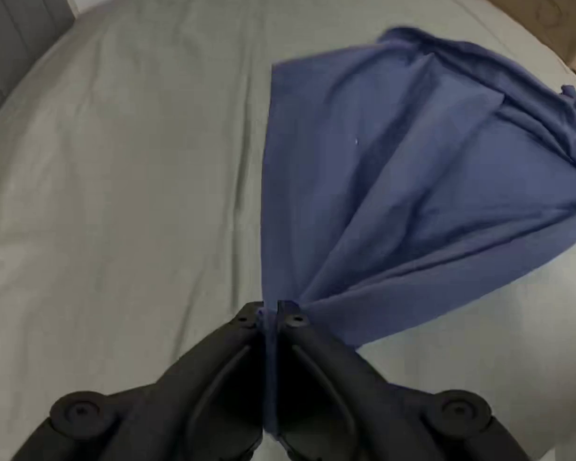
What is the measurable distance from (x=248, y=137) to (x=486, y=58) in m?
0.350

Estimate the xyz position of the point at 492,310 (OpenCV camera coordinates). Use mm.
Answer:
(151, 64, 158)

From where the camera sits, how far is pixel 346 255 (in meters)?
0.167

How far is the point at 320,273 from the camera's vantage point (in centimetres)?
16.6

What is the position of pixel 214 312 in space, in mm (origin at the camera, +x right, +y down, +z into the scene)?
(-47, 54, 165)

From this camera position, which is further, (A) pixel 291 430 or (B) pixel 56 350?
(B) pixel 56 350

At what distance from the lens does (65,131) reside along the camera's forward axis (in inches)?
9.28

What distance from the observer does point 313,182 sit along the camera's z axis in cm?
19.9

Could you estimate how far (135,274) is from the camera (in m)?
0.174

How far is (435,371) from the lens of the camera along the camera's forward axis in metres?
0.143

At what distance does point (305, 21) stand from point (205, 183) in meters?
0.317

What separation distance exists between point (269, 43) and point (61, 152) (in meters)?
0.295

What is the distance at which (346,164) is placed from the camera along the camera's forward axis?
202 mm

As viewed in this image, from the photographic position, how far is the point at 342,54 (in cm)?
25.9

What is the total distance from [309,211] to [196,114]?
15.2 cm

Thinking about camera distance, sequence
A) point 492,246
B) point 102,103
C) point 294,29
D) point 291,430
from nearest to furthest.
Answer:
point 291,430
point 492,246
point 102,103
point 294,29

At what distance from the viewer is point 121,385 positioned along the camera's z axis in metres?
0.143

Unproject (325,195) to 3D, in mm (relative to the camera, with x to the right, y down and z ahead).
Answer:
(28, -25, 193)

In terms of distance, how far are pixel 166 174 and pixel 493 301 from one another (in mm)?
282

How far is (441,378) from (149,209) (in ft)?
0.800

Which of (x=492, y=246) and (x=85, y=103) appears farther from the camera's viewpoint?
(x=85, y=103)

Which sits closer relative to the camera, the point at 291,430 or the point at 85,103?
the point at 291,430

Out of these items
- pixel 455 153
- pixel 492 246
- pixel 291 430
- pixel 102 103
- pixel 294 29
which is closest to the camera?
pixel 291 430
